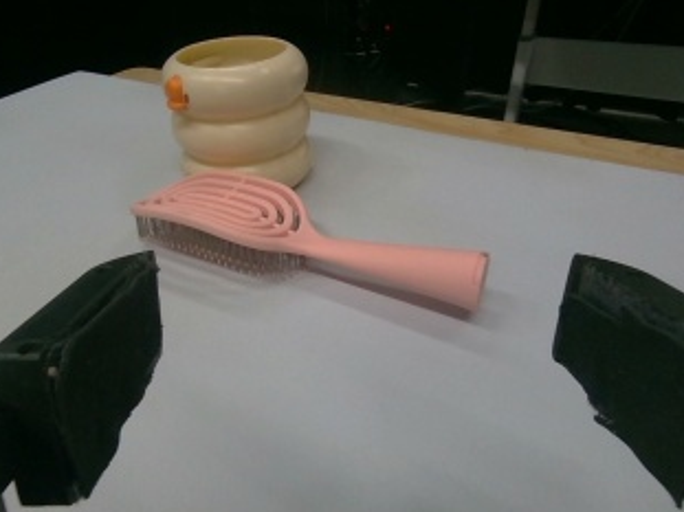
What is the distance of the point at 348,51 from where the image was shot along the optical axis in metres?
1.718

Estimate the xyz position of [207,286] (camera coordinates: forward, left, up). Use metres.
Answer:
(0.280, 0.080, -0.018)

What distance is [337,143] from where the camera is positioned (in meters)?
0.428

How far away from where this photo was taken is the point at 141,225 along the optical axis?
12.01 inches

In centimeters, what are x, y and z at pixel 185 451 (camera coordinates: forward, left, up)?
(19.8, 6.6, -8.3)

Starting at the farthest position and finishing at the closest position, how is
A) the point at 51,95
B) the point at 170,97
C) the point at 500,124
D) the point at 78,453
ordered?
the point at 51,95 → the point at 500,124 → the point at 170,97 → the point at 78,453

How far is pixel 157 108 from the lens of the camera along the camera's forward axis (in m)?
0.513

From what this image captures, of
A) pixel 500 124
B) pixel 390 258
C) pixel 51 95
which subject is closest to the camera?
pixel 390 258

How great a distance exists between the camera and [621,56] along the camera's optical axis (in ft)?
4.818

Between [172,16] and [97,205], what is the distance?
2.866 feet

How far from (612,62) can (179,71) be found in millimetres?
1573

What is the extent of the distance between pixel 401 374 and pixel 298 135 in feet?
0.630

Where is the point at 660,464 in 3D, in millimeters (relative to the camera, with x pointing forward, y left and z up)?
(73, -46, -30)

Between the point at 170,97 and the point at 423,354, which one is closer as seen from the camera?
the point at 423,354

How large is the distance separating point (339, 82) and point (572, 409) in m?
1.687

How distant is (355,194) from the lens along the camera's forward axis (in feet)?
1.176

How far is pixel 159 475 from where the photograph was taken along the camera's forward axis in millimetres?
190

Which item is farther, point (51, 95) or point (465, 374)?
point (51, 95)

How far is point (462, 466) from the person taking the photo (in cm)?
19.3

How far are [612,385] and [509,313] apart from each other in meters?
0.184

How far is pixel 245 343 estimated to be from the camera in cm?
24.5

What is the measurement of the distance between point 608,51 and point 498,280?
1.529 metres

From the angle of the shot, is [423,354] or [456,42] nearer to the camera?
[423,354]
